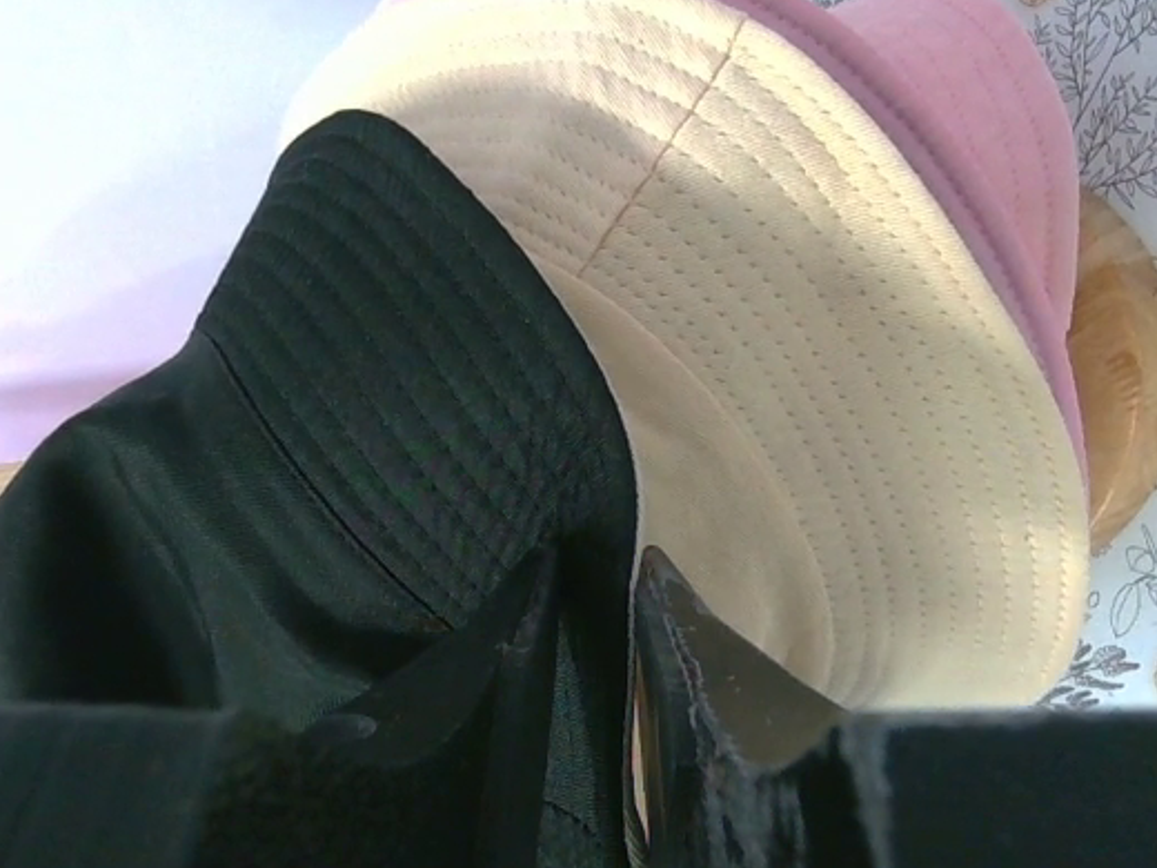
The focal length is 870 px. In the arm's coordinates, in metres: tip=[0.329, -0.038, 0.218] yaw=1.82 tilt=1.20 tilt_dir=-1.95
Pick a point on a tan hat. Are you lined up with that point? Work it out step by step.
Tan hat: pixel (862, 477)
Spot straight below the gripper: (724, 531)
Error right in the image ≈ 0.004 m
Error up in the image ≈ 0.007 m
Image right, in the arm's axes = (cos(yaw), sin(yaw)) = (cos(1.82), sin(1.82)) = (-0.247, 0.969)
Image up, in the arm's axes = (-sin(yaw), cos(yaw)) = (-0.969, -0.247)
Move = error right * image right + error up * image up = 0.004 * (-0.247, 0.969) + 0.007 * (-0.969, -0.247) = (-0.008, 0.002) m
New position = tip + move = (0.329, -0.038) + (-0.008, 0.002) = (0.321, -0.036) m
Distance to move = sqrt((-0.008)^2 + 0.002^2) = 0.008 m
Lined up (within 0.02 m)? 0.008 < 0.02, so yes
